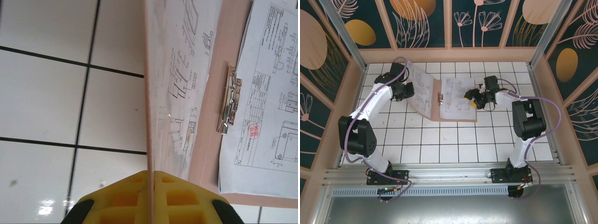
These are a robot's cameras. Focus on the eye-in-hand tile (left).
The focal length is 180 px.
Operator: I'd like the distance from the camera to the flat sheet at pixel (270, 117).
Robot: 0.294 m
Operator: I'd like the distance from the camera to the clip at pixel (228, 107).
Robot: 0.274 m
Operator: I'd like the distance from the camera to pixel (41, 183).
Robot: 0.220 m
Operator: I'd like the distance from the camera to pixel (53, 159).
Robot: 0.221 m
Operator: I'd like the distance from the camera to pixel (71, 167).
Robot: 0.227 m
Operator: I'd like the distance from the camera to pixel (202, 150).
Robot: 0.268 m
